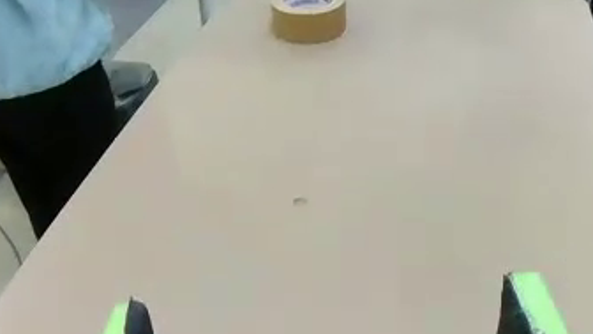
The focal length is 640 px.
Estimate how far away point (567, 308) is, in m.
0.51
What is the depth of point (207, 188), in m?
0.67
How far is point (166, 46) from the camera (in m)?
2.79
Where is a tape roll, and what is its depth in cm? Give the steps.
Pixel: (309, 16)
Endpoints: (272, 15), (346, 15)
Size in the image = 346 - 272 = 74 px
Real size: about 10.8 cm
Distance = focal length * real size / size in the image = 640 * 10.8 / 74 = 93.4 cm
